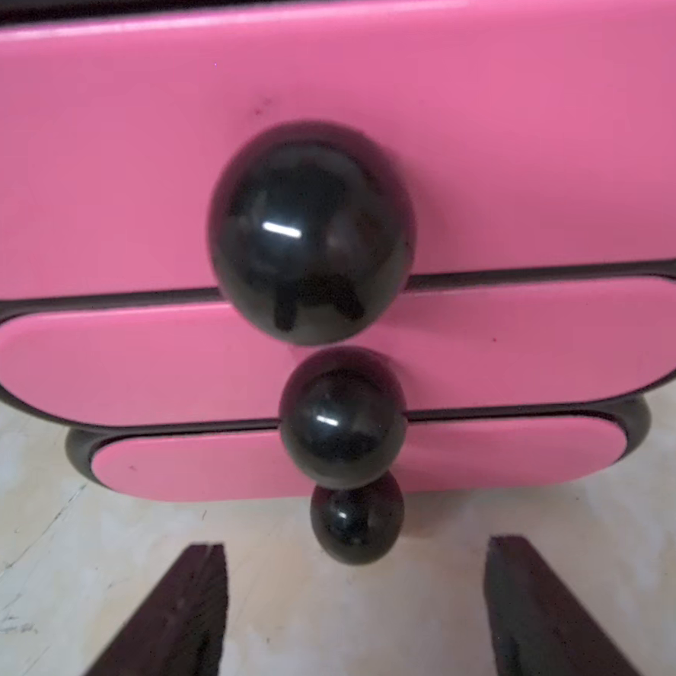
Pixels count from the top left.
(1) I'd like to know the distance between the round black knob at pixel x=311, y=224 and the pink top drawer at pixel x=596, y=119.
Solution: 4.5cm
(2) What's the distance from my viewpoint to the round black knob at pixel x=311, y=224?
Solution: 7.0cm
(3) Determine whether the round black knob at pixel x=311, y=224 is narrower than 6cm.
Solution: Yes
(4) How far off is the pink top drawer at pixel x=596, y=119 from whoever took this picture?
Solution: 7.6cm
